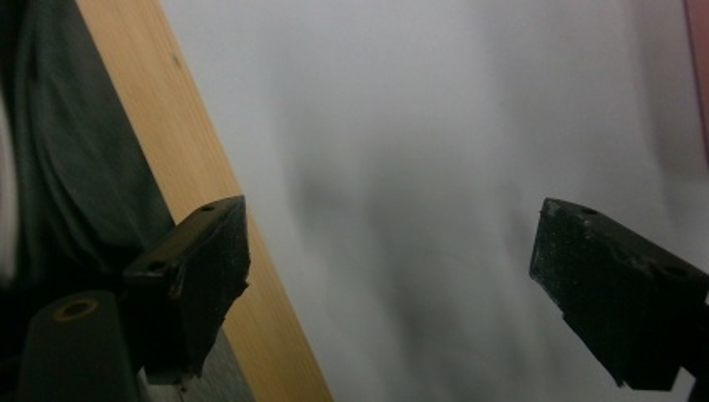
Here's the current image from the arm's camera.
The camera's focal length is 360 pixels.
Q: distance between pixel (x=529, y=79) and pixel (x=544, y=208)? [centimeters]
Roughly 4.1 cm

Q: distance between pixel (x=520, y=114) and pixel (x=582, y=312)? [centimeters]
Roughly 5.9 cm

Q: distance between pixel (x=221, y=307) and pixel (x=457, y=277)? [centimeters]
Roughly 7.7 cm

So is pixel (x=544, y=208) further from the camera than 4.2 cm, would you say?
Yes

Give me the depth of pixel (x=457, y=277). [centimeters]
Roughly 12.2 cm

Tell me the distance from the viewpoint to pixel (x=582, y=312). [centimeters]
Roughly 7.7 cm

